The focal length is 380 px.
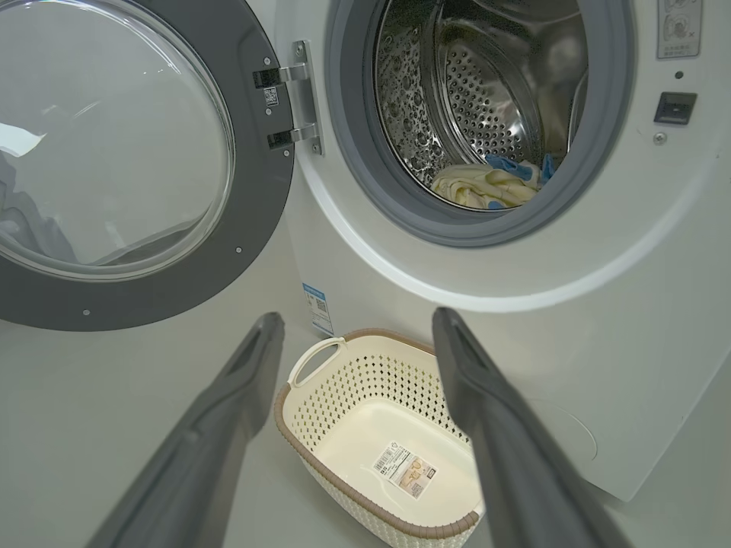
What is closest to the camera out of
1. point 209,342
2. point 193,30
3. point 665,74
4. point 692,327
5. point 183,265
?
point 665,74

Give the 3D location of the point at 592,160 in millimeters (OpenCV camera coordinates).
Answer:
(184, -92, 307)

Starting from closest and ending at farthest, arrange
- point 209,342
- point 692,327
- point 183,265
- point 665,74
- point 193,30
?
point 665,74
point 692,327
point 193,30
point 183,265
point 209,342

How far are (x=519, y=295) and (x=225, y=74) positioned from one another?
0.407m

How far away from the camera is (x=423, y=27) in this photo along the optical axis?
0.631 metres

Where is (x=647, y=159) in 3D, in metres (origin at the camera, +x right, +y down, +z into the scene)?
(0.212, -0.086, 0.283)

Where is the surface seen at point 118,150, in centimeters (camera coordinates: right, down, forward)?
(-25.9, -13.0, 38.5)

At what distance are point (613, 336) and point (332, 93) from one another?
404 millimetres

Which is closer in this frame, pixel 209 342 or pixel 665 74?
pixel 665 74

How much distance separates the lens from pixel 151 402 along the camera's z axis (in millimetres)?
687

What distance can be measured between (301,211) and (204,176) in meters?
0.183

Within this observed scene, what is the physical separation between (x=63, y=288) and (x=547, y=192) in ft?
1.707

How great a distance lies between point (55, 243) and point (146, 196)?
0.102m

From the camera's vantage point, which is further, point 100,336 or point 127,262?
point 100,336

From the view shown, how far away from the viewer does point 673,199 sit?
27.9 cm

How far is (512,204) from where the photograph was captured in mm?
566

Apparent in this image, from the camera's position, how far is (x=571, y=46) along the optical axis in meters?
0.579

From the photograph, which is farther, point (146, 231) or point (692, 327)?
point (146, 231)

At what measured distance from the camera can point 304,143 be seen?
1.735 ft

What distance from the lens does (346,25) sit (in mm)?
402

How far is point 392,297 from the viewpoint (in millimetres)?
552

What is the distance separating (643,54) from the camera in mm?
255

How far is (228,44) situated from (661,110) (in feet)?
1.321
